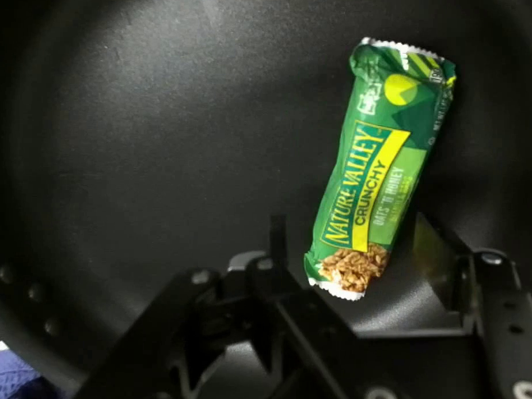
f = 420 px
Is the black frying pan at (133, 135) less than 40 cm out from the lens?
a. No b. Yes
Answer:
b
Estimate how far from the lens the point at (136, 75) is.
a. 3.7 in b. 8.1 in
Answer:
b
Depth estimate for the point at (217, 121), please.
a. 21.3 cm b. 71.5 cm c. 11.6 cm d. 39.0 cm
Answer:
a
